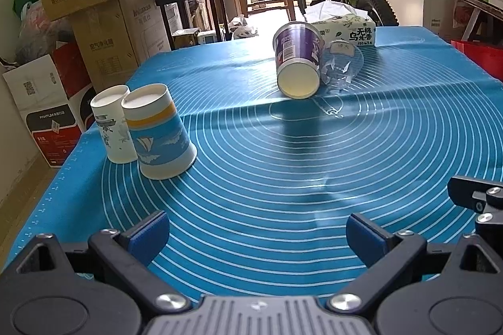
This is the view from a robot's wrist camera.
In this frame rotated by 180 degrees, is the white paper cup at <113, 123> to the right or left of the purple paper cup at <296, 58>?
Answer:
Right.
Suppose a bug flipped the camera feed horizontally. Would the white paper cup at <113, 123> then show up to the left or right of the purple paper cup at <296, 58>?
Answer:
Right.
